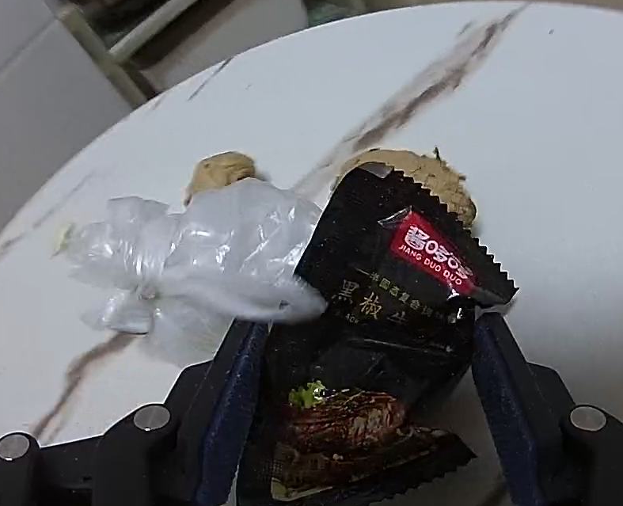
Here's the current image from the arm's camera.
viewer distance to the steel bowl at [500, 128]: No steel bowl in view.
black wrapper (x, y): [371, 342]
